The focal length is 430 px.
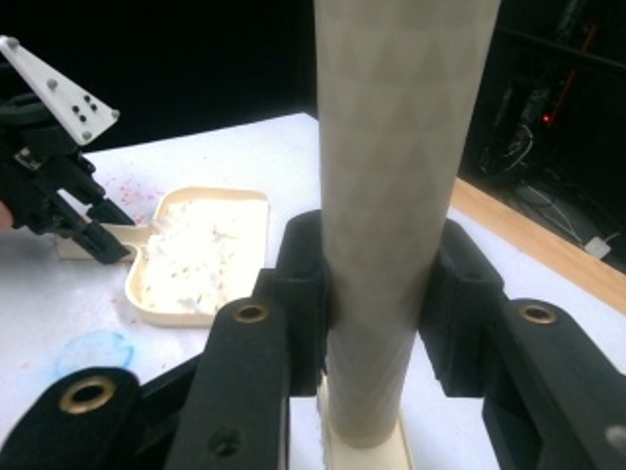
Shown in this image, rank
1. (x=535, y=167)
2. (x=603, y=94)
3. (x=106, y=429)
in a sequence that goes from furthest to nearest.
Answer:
1. (x=535, y=167)
2. (x=603, y=94)
3. (x=106, y=429)

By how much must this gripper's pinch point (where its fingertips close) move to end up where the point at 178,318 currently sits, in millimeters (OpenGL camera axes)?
(-114, -55, -209)

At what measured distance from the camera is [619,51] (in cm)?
161.8

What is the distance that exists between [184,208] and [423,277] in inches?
15.36

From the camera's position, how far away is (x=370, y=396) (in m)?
0.12

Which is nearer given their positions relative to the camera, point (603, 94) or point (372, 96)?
point (372, 96)

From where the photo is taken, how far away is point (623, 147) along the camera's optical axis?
1.55 metres

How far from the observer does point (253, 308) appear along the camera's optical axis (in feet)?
0.24

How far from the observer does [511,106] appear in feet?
5.63

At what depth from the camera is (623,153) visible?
155.2 cm

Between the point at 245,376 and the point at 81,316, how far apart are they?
0.32 m

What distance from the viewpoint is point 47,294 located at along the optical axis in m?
0.34

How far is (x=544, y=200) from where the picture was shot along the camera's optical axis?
73.66 inches

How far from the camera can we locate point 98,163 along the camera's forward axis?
0.50 m

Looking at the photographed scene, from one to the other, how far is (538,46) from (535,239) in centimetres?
81.1

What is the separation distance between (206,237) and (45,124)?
0.523ft

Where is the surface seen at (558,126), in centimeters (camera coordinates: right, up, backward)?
(110.5, 48.8, -184.5)

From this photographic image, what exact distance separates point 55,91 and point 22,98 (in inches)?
1.04

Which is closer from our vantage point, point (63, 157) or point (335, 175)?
point (335, 175)

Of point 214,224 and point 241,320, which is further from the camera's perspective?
point 214,224

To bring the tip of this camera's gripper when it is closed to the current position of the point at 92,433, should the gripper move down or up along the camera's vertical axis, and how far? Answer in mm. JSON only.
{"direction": "down", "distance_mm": 17}

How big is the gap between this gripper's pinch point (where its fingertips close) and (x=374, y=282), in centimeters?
3.0

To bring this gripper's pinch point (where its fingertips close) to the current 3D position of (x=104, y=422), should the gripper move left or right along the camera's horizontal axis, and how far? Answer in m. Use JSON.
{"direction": "left", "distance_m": 0.040}

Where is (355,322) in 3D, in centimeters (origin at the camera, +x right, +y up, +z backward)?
(0.9, -1.9, -9.1)

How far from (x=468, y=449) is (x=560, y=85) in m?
1.95

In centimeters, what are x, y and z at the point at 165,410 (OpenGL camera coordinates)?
(-2.3, -2.7, -6.7)

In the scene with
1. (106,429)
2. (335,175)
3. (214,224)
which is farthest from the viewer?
(214,224)
